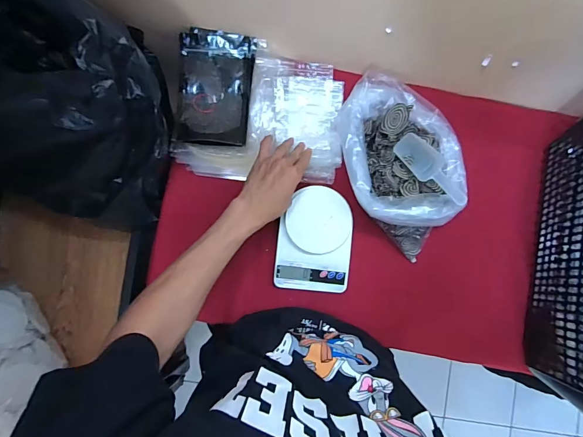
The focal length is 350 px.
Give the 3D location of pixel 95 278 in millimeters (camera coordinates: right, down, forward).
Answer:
(-453, 143, 837)

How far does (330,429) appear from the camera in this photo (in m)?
0.284

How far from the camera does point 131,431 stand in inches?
11.03

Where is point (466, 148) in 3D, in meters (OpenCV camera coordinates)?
(0.389, -0.154, 0.762)

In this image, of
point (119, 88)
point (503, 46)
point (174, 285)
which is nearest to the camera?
point (174, 285)

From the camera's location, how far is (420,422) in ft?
1.087

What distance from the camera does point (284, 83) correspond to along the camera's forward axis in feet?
2.153

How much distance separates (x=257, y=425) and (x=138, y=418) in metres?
0.120

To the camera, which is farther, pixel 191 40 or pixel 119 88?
pixel 191 40

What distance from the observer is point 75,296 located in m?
0.826

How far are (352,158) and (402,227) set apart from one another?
14.8cm

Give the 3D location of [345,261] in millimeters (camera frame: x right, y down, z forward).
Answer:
(98, 78, 613)

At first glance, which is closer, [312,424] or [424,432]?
[312,424]

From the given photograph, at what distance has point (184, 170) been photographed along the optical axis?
2.148 feet

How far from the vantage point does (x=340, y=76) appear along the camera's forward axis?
66.6 centimetres

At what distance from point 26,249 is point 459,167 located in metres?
0.981

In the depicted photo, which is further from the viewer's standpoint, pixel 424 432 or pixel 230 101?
pixel 230 101

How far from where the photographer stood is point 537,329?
1.851 feet

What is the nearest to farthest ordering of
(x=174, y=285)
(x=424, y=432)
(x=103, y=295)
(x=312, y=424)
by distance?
(x=312, y=424), (x=424, y=432), (x=174, y=285), (x=103, y=295)

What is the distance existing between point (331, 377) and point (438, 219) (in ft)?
1.101

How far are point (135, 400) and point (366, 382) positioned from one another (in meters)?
0.244

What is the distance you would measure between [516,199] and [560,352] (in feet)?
1.013

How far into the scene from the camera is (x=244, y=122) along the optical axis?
642 millimetres
